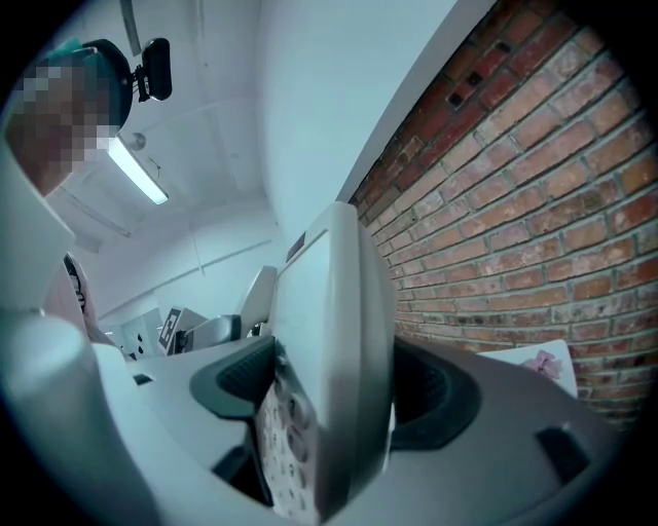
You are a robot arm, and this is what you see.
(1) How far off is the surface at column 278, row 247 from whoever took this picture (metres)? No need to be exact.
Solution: 2.4m
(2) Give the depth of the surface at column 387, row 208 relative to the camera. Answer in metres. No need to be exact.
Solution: 0.6m
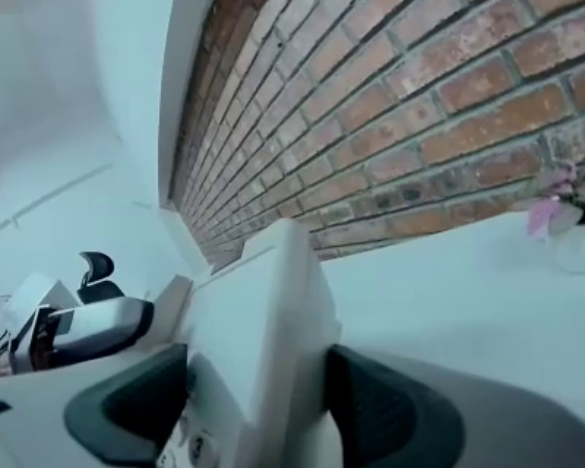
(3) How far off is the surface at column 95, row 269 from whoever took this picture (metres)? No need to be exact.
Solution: 0.9m
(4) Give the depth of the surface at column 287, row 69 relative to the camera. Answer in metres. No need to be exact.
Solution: 0.4m
